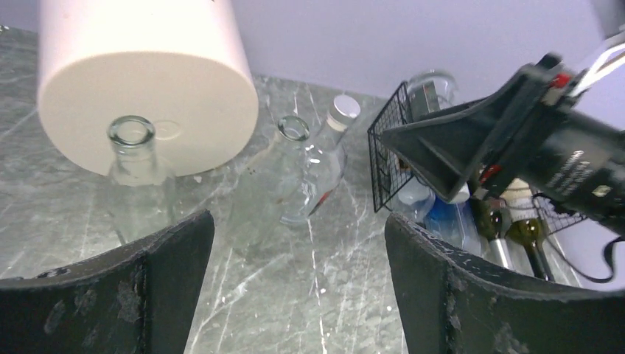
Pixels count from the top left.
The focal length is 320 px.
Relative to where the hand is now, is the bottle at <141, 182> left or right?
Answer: Left.
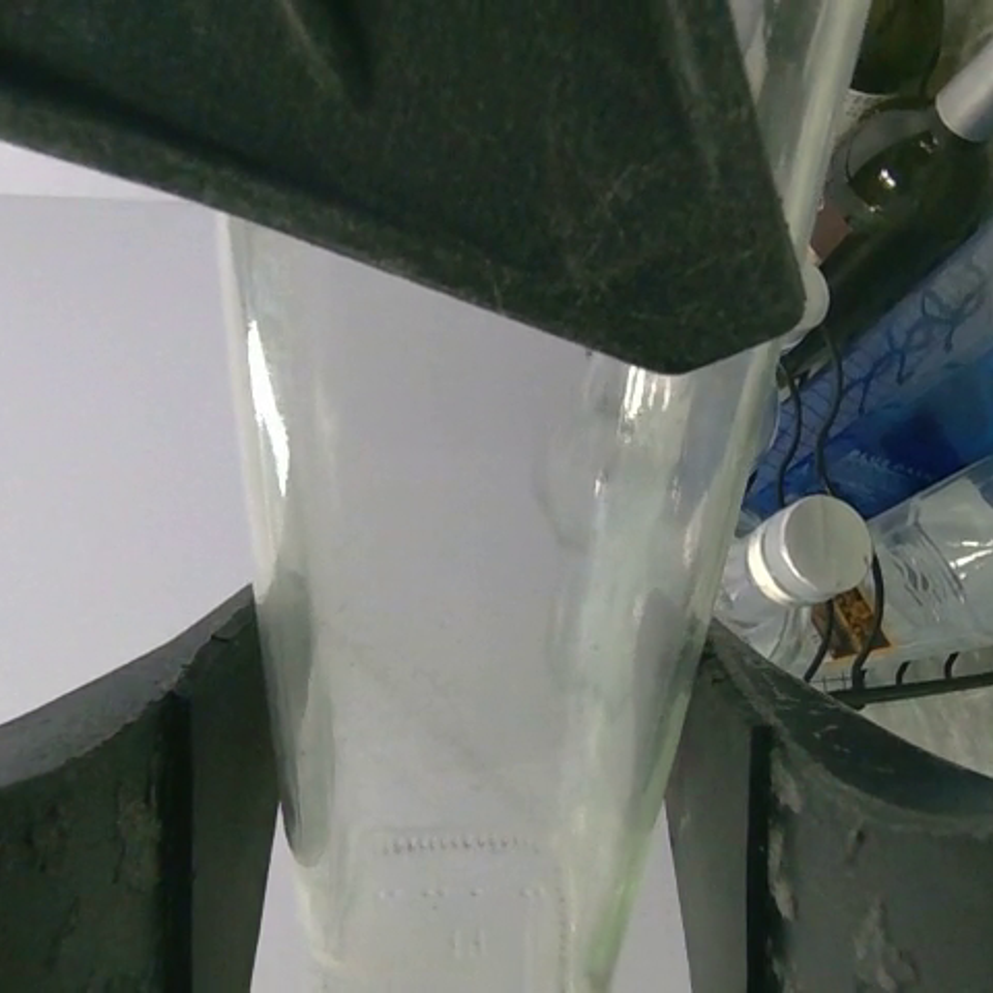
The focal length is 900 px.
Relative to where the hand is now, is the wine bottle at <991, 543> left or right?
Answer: Right.
